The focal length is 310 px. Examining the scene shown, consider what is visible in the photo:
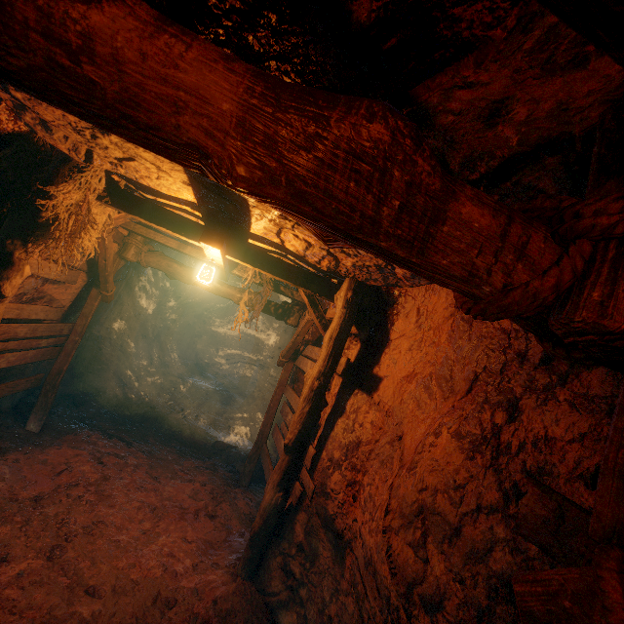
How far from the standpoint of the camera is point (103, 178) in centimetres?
401

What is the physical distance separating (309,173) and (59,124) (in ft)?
12.0

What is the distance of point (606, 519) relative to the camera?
1.03 meters

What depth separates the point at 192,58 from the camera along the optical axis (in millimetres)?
785

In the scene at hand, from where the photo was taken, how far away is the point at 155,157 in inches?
123

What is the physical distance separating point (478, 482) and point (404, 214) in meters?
2.10

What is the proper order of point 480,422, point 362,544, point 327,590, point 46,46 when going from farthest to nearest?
point 327,590 → point 362,544 → point 480,422 → point 46,46

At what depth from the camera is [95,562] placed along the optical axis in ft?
12.3

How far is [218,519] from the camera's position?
5359 mm

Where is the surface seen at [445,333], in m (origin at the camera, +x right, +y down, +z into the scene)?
(1.42, 0.23, 3.34)

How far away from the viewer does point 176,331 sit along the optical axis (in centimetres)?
1736

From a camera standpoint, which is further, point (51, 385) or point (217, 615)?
point (51, 385)

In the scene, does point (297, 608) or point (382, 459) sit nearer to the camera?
point (382, 459)

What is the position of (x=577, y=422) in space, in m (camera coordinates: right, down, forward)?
(1.52, 0.63, 1.78)

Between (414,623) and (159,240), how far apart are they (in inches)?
253

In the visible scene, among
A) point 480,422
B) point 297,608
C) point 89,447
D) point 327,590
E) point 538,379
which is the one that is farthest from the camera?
point 89,447

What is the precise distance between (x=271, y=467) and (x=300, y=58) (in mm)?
5881

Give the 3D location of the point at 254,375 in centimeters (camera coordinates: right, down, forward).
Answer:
(-381, 427, 2084)

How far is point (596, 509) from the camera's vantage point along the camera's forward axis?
106cm

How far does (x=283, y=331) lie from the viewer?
39.9 ft

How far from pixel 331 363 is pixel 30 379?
5411 mm

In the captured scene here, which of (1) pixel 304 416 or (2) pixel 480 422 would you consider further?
(1) pixel 304 416

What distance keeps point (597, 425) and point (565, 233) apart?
4.30ft
